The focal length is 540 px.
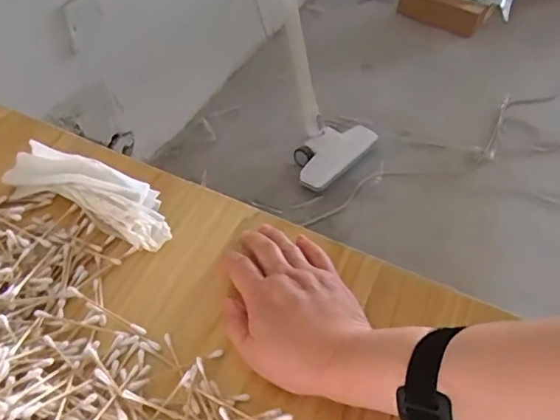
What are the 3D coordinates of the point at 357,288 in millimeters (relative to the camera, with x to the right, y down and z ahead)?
(68, 69, 474)

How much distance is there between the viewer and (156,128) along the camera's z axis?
1.167m

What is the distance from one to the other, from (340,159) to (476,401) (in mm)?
944

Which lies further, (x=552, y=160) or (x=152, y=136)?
(x=552, y=160)

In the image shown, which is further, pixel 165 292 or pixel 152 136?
pixel 152 136

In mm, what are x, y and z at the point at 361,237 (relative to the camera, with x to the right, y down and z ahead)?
(176, 59, 1178)

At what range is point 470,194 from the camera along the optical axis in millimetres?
1261

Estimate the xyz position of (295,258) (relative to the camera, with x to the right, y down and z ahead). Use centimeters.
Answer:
(1.3, 4.0, 44.6)

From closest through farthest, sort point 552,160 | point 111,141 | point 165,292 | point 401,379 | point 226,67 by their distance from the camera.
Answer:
1. point 401,379
2. point 165,292
3. point 111,141
4. point 226,67
5. point 552,160

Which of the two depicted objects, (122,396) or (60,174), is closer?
(122,396)

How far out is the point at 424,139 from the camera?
1301 mm

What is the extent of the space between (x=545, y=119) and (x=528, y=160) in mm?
166

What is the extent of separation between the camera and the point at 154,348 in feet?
1.368

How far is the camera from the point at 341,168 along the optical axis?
1.230m

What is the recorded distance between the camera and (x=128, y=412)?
1.214ft

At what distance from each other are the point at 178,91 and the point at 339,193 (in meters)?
0.408

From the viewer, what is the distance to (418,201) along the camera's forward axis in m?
1.225

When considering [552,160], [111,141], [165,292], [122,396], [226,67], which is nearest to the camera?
[122,396]

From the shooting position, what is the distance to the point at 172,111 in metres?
1.176

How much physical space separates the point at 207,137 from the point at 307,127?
0.750 feet

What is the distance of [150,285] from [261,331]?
12.1 centimetres

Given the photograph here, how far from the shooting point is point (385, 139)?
4.354 ft

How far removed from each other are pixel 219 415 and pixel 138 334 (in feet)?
0.310
